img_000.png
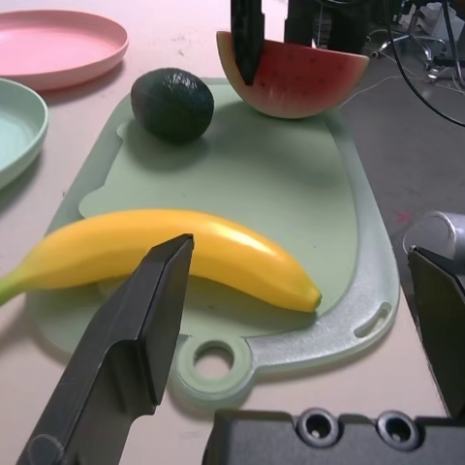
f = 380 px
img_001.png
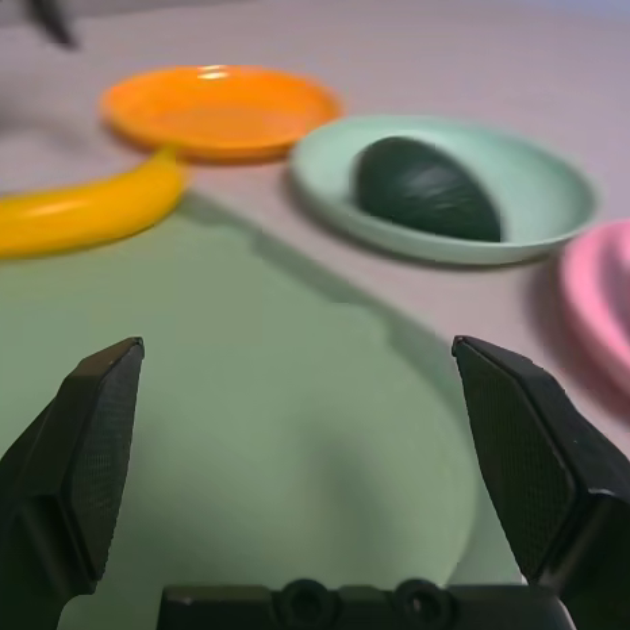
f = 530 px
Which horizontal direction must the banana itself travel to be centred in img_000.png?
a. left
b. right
b. right
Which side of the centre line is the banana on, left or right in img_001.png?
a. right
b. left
b. left
